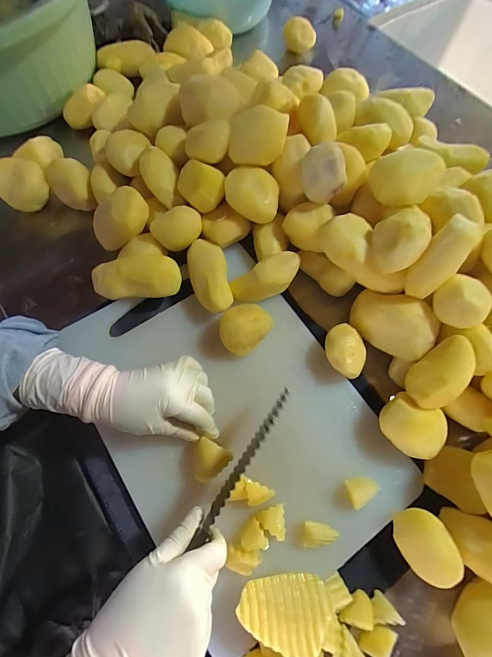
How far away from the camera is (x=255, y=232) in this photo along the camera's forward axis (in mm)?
437

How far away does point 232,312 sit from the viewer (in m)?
0.386

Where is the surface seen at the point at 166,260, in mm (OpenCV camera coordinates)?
(-99, -84, 399)

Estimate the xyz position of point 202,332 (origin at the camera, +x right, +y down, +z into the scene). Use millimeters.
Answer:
(-55, 5, 410)

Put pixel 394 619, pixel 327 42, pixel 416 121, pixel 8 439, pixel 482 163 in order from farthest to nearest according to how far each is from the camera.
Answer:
pixel 327 42
pixel 416 121
pixel 482 163
pixel 8 439
pixel 394 619

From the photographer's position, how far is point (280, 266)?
394mm

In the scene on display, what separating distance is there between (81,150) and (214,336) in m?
0.392

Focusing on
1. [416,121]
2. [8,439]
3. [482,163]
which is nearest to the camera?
[8,439]

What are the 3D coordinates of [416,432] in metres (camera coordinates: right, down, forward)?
(0.180, 0.110, 0.340)

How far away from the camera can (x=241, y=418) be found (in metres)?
0.389

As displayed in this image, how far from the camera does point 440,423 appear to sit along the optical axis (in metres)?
0.340

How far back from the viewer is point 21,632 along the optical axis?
314 millimetres

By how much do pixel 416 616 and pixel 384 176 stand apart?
1.509ft

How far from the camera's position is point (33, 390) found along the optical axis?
0.987ft

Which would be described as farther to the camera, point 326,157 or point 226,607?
point 326,157

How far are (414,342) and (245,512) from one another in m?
0.263

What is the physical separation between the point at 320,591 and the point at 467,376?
247mm

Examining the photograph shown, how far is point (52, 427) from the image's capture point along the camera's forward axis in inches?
14.43

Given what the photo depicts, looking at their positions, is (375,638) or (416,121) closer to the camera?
(375,638)

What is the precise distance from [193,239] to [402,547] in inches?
16.32

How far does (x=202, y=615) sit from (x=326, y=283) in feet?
1.166

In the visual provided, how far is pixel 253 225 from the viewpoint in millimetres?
433

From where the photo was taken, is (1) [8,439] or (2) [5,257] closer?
(1) [8,439]
